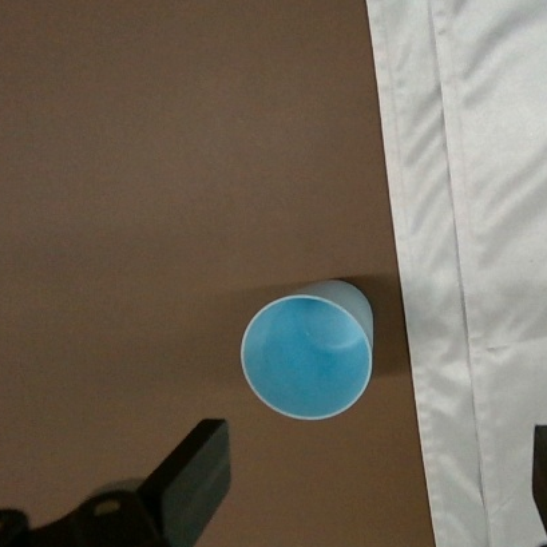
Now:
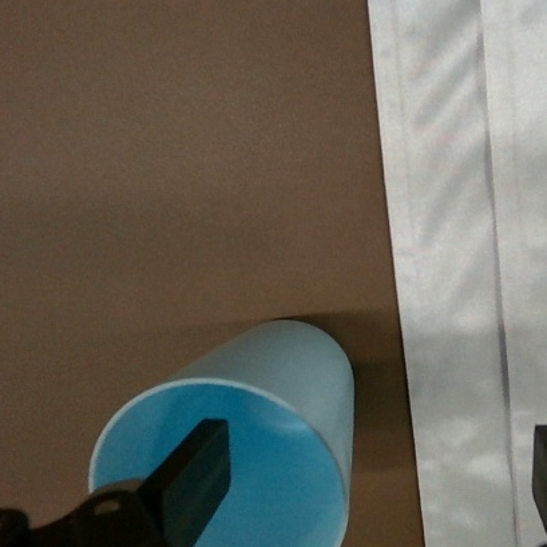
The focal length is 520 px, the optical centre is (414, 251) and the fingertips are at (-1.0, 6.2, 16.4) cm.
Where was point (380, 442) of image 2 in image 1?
[388, 355]
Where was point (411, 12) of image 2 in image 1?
[402, 100]
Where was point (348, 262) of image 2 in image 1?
[368, 244]
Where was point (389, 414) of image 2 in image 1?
[394, 338]
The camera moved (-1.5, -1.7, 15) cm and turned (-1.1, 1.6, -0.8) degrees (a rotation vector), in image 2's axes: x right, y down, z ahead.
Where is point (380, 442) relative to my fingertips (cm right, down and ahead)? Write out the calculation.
Same point in image 1: (388, 355)
Lens distortion: small
Corrected for the turn = (388, 355) rotated by (1.1, -1.6, 0.8) degrees = (372, 344)
Parallax in y = 344 − 442 = -98 px
Pixels from centre = 344 − 251 = 93 px
Depth = (focal length × move down − pixels from centre × move ahead) ÷ parallax = (520 × (-1.7) − 93 × 15) ÷ (-98) = (-884 − 1395) ÷ (-98) = -2279 ÷ (-98) = 23.3 cm
Right of the camera = (x − centre x) × depth ÷ focal length = (380 − 414) × 23.3 ÷ 520 = -1.5 cm
Down from the camera = (y − centre y) × depth ÷ focal length = (442 − 251) × 23.3 ÷ 520 = 8.6 cm
From the fingertips = (right, down, depth) − fingertips = (-1.5, 8.6, 23.3) − (-1.0, 6.2, 16.4) = (-0.5, 2.4, 6.9) cm
Between the fingers? no
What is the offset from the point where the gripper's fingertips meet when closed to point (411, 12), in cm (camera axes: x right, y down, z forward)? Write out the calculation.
Same point in image 1: (402, 100)
Lens distortion: small
Corrected for the turn = (402, 100) rotated by (1.1, -1.6, 0.8) degrees = (390, 89)
Parallax in y = 89 − 12 = 77 px
Pixels from centre = 89 − 251 = -162 px
Depth = (focal length × move down − pixels from centre × move ahead) ÷ parallax = (520 × (-1.7) − (-162) × 15) ÷ 77 = (-884 − (-2430)) ÷ 77 = 1546 ÷ 77 = 20.1 cm
Right of the camera = (x − centre x) × depth ÷ focal length = (411 − 414) × 20.1 ÷ 520 = -0.1 cm
Down from the camera = (y − centre y) × depth ÷ focal length = (12 − 251) × 20.1 ÷ 520 = -9.2 cm
From the fingertips = (right, down, depth) − fingertips = (-0.1, -9.2, 20.1) − (-1.0, 6.2, 16.4) = (0.9, -15.4, 3.7) cm
Between the fingers? no
